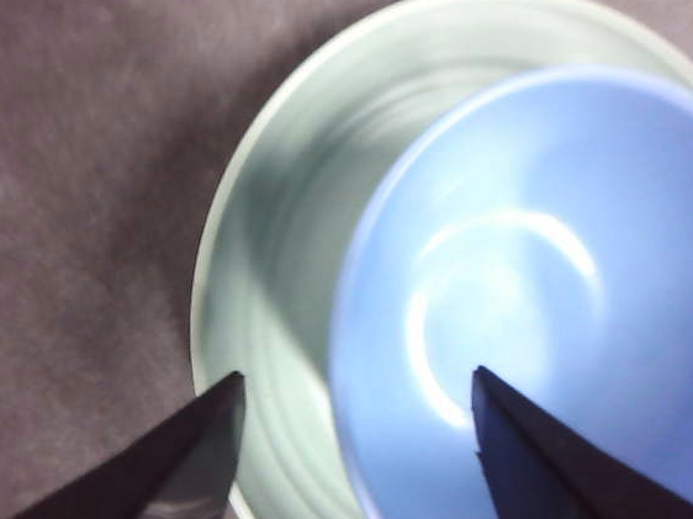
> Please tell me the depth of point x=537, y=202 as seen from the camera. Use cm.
18 centimetres
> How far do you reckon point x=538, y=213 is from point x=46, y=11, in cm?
16 centimetres
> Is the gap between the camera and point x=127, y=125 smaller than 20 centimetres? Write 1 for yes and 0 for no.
1
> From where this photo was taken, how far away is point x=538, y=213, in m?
0.19 metres
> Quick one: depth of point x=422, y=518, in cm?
14 centimetres
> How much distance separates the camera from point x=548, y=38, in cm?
18 centimetres
